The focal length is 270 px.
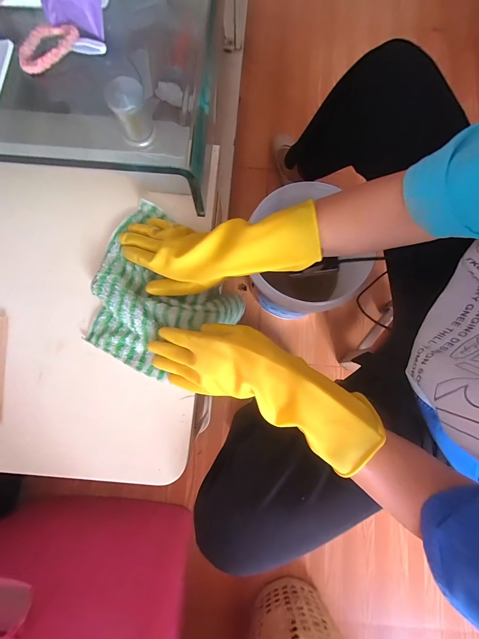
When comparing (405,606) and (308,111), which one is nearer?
(405,606)

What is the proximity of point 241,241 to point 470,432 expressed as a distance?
285mm

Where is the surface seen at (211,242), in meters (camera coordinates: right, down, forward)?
(-0.034, -0.094, 0.327)

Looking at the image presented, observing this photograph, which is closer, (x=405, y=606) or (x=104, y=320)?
(x=104, y=320)

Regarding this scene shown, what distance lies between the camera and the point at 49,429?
36.6 centimetres

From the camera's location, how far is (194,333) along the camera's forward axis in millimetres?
320

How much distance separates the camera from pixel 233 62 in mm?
829

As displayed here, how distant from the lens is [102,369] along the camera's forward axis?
15.16 inches

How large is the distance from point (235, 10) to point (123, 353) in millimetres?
977

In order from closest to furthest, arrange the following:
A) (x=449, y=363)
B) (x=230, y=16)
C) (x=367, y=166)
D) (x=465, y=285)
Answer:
(x=449, y=363) < (x=465, y=285) < (x=367, y=166) < (x=230, y=16)

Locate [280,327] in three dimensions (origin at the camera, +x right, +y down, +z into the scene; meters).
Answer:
(0.114, 0.022, 0.758)

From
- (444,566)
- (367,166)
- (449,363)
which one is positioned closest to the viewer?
(444,566)

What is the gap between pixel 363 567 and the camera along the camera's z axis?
686mm

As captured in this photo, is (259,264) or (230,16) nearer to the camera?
(259,264)

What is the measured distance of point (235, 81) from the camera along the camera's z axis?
84.0cm

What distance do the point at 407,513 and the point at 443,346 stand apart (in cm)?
18.3

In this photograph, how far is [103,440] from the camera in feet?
1.193

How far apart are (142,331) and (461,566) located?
0.382 m

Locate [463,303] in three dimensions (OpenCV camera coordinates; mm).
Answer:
(281, -20, 337)

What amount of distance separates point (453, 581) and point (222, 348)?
27.1 cm

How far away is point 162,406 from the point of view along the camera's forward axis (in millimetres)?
373

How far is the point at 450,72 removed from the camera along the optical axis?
1.033 m

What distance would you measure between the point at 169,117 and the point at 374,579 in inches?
48.58
